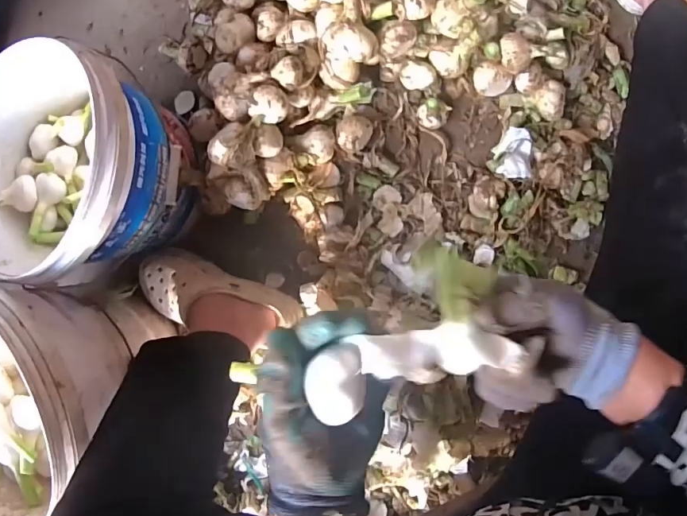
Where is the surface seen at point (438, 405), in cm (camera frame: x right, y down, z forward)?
(11.6, 18.2, 57.7)

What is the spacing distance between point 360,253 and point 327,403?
0.389 meters

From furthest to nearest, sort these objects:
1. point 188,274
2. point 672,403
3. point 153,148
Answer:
point 188,274, point 153,148, point 672,403

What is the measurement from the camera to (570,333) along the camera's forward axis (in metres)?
0.290

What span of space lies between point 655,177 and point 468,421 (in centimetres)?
37.9

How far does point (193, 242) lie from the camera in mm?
720

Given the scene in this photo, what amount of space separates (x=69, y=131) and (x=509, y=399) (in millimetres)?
631

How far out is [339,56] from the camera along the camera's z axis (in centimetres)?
55.6

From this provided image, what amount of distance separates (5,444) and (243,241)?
0.448 metres

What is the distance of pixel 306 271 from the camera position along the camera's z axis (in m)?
0.709

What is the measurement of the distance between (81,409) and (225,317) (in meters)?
0.233

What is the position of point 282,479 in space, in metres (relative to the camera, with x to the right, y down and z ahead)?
(-0.041, 0.148, 0.303)

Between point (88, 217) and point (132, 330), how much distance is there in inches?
9.05

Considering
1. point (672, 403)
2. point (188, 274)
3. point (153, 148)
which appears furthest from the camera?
point (188, 274)

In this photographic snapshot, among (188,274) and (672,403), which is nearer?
(672,403)

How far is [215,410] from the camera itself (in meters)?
0.524

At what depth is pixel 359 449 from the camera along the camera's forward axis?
32.3 cm

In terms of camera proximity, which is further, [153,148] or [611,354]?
[153,148]

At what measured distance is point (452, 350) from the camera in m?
0.289

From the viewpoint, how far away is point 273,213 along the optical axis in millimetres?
702

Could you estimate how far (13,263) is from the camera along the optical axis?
0.513m

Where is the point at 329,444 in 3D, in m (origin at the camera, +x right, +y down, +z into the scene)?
(-0.010, 0.122, 0.307)

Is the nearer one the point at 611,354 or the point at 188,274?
the point at 611,354
